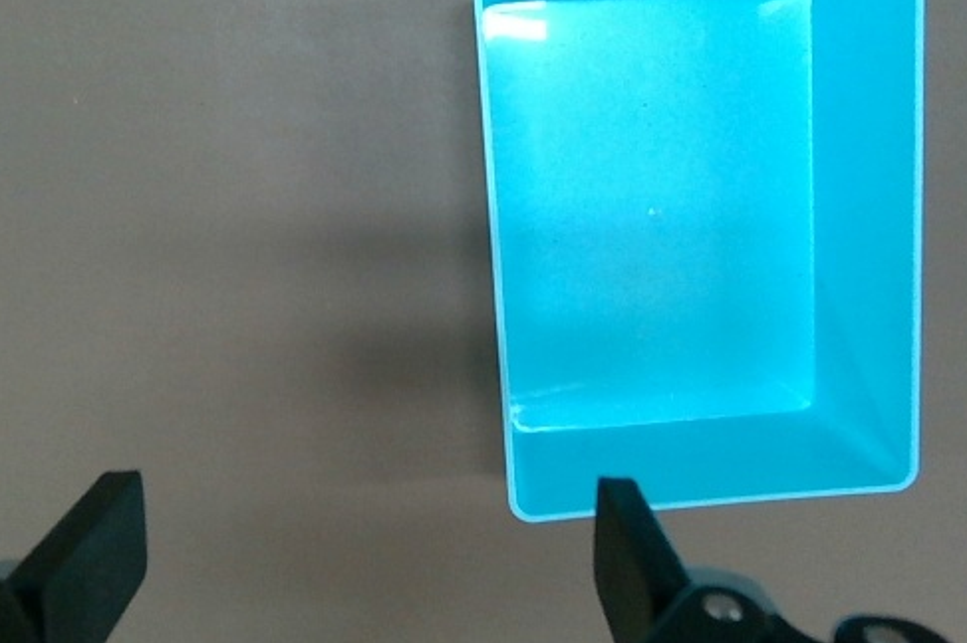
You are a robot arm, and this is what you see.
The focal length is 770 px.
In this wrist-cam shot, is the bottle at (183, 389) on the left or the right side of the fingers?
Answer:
not in the image
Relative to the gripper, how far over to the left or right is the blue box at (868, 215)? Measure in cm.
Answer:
28.4 to the right
